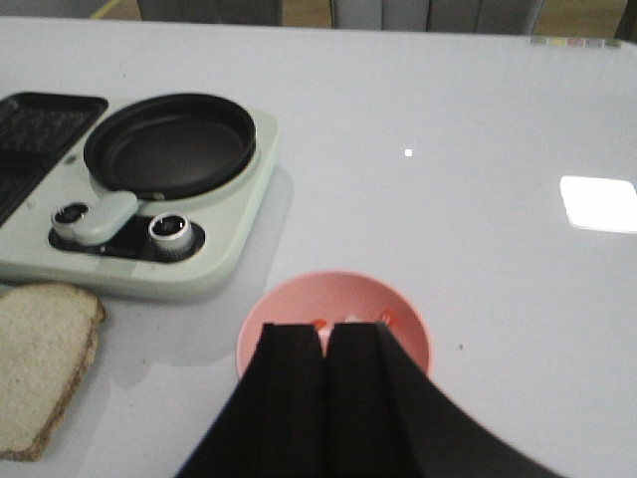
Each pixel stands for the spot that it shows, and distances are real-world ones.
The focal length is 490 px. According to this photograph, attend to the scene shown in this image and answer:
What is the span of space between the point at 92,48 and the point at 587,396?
2.752 ft

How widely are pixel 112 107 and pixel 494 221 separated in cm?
44.2

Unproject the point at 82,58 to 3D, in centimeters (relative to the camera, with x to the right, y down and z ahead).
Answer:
(-37.2, -27.0, 78.9)

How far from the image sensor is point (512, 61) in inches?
28.92

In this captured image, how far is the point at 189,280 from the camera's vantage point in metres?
0.386

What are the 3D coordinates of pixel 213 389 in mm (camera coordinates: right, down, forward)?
(-79, 126, 382)

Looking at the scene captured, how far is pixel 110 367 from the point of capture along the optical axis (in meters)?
0.399

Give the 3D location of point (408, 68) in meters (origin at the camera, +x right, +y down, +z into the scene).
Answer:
(0.139, -0.237, 0.732)

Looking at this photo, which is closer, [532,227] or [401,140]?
[532,227]

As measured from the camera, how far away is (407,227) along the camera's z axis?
0.499 m

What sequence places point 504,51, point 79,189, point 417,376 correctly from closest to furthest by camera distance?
1. point 417,376
2. point 79,189
3. point 504,51

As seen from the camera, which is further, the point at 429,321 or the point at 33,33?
the point at 33,33

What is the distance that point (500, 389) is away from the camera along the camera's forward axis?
14.78 inches

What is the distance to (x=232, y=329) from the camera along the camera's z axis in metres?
0.420

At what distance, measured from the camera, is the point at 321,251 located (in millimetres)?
479

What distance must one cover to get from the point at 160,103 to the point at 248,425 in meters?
0.512

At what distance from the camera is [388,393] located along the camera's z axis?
85 mm

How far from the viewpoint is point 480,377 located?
382mm

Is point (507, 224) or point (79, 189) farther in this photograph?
point (507, 224)

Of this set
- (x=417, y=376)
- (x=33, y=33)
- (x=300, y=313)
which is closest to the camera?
(x=417, y=376)

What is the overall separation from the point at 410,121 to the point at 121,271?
0.403m

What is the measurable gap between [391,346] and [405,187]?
456mm

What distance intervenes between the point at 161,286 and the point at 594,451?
0.336 meters
